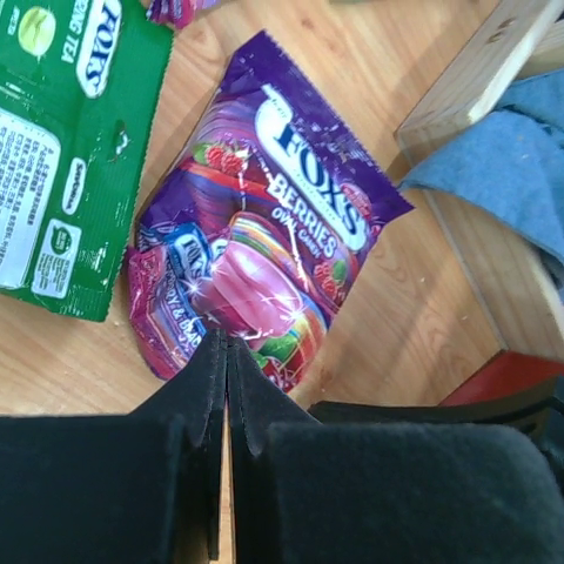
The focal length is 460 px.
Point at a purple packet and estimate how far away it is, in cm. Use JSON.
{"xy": [263, 222], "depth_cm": 21.5}
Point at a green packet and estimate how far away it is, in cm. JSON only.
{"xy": [0, 114], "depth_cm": 15.4}
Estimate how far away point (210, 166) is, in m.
0.203
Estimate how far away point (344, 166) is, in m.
0.256
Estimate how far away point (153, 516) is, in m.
0.033
